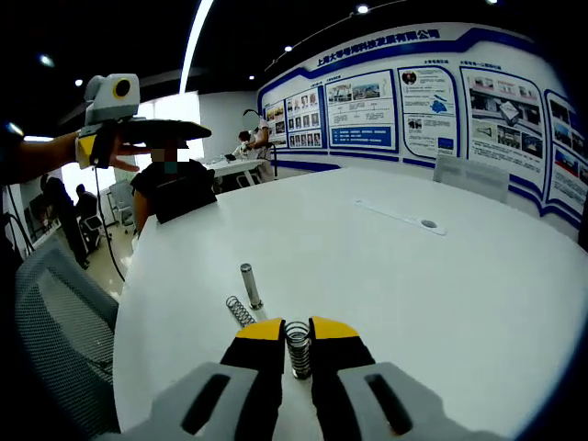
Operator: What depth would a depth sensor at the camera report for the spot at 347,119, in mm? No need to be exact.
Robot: 2325 millimeters
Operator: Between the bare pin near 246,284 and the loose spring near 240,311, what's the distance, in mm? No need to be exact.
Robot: 36 millimeters
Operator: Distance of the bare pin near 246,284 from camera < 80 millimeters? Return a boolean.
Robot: False
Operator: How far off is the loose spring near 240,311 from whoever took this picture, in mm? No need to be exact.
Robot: 194 millimeters
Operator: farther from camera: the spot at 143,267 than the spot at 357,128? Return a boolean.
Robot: False
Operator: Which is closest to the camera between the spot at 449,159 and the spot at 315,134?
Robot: The spot at 449,159
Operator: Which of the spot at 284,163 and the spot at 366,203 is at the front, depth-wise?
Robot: The spot at 366,203
